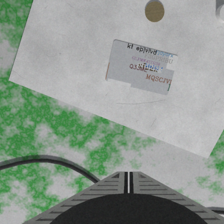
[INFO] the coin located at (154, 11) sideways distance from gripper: 32 mm to the right
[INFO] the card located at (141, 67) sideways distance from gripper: 16 mm to the right
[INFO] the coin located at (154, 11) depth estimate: 318 mm
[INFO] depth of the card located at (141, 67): 337 mm
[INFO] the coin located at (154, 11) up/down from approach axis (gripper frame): 96 mm up
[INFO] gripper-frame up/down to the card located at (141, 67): 27 mm up
